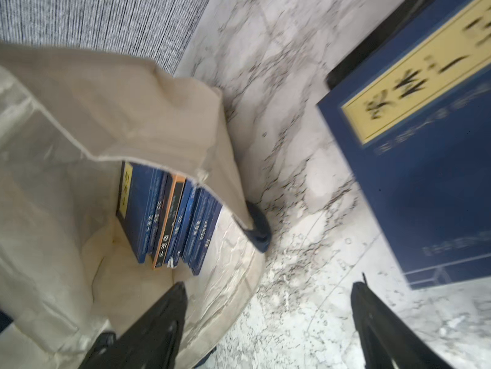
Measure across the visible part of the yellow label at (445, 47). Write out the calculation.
Actual size ≈ 2.7 cm
Edge pixels: (435, 31), (465, 79)
Size in the image = √((465 − 435)² + (79 − 31)²) = 57 px
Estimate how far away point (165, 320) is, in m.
0.07
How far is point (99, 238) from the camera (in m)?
0.34
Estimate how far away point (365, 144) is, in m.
0.13
